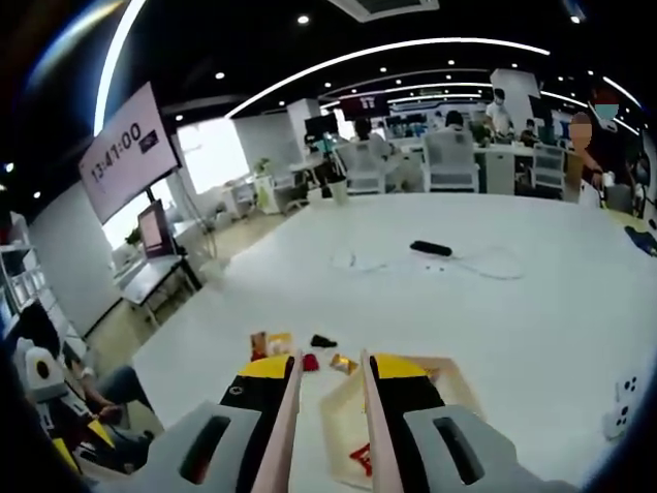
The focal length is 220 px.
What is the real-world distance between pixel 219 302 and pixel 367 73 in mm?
5891

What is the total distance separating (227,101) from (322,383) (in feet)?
16.927

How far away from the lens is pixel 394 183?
210.3cm

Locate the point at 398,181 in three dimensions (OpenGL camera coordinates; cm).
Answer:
(73.6, 69.7, -217.6)

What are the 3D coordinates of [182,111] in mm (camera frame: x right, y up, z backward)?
(-2946, 2767, -3043)

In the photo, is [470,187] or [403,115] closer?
[470,187]

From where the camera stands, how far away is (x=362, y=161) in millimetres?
2044

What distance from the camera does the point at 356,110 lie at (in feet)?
7.732

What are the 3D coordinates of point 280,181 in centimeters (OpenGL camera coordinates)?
(-84.9, 115.6, -369.9)

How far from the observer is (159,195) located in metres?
3.388

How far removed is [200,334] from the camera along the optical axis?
465 mm

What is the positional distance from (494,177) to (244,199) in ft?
14.543

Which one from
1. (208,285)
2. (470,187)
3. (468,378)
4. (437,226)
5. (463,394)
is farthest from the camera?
(470,187)

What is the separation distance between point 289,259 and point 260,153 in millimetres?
5525

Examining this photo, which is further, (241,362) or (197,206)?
(197,206)

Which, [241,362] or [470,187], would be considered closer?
[241,362]

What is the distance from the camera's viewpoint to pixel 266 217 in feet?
13.321

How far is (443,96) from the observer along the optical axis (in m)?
4.460

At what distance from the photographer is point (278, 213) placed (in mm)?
3985

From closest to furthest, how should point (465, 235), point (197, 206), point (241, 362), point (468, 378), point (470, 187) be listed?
point (468, 378), point (241, 362), point (465, 235), point (470, 187), point (197, 206)

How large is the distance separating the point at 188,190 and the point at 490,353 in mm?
5135

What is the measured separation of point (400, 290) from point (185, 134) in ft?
17.540

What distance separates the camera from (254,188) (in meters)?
4.106
